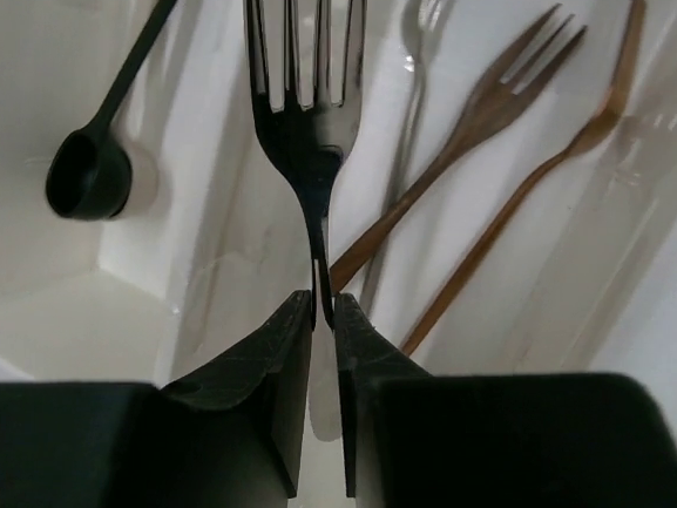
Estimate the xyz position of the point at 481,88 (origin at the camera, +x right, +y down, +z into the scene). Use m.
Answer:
(0.063, -0.073, 0.202)

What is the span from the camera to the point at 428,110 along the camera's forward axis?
0.212 m

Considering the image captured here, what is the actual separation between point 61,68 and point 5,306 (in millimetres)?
134

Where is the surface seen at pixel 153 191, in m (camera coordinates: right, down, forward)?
(-0.110, -0.037, 0.272)

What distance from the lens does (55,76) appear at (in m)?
0.234

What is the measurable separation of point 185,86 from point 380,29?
11.3 cm

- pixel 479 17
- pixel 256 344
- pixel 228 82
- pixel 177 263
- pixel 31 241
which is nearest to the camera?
pixel 256 344

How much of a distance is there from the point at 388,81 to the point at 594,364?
0.167 metres

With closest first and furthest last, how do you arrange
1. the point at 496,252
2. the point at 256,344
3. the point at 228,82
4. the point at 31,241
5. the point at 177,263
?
the point at 256,344, the point at 228,82, the point at 177,263, the point at 496,252, the point at 31,241

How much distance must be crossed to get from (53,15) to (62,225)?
0.116 meters

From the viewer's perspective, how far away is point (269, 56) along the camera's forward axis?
116 mm

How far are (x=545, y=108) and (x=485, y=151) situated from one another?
3.0cm

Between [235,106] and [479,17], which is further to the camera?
[479,17]

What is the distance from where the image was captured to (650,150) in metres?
0.189

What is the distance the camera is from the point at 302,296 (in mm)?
138

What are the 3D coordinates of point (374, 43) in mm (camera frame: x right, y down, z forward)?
(17, -97, 212)

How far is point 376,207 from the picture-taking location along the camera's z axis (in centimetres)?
23.3

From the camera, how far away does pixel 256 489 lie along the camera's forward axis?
0.217ft

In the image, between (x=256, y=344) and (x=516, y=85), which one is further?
(x=516, y=85)

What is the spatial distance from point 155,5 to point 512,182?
0.194m

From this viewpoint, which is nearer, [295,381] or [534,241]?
[295,381]

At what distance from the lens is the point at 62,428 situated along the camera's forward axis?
0.032 metres

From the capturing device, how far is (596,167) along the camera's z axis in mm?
196
